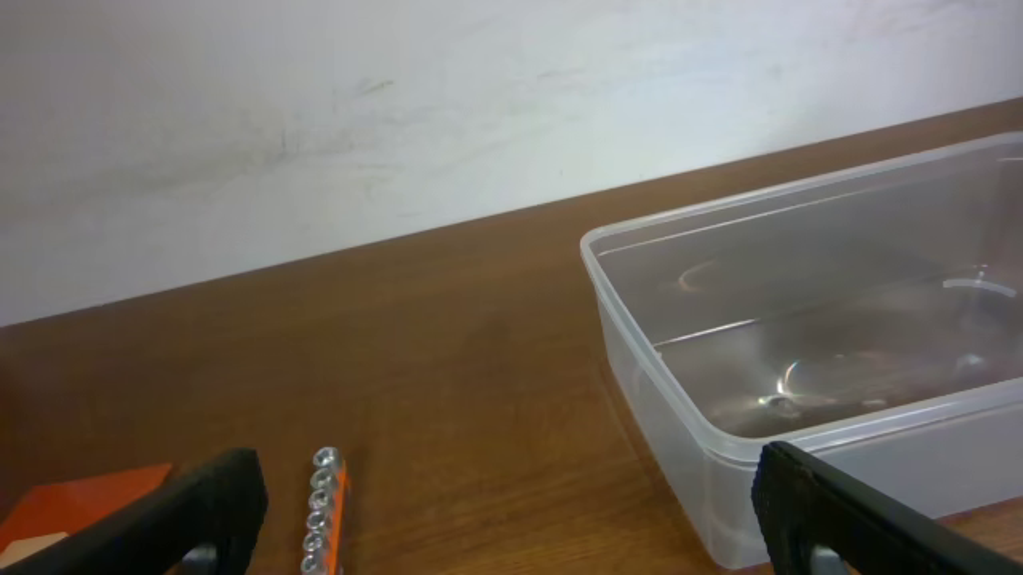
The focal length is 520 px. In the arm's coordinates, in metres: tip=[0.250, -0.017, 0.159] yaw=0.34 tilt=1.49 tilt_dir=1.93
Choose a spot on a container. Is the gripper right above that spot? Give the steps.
Container: at (811, 297)
Where the gripper would land: below the image
Offset right in the image ~ 0.192 m
Offset up in the image ~ 0.254 m
Image right, in the arm's axes = (cos(yaw), sin(yaw)) = (cos(0.34), sin(0.34)) = (0.943, 0.333)
Image up, in the arm's axes = (-sin(yaw), cos(yaw)) = (-0.333, 0.943)
Move = offset right * image right + offset up * image up = 0.192 * (0.943, 0.333) + 0.254 * (-0.333, 0.943) = (0.096, 0.303) m
New position = tip + move = (0.250, -0.017) + (0.096, 0.303) = (0.346, 0.286) m
Distance to move = sqrt(0.096**2 + 0.303**2) = 0.318 m
Lined up (within 0.02 m)? 0.318 >= 0.02, so no
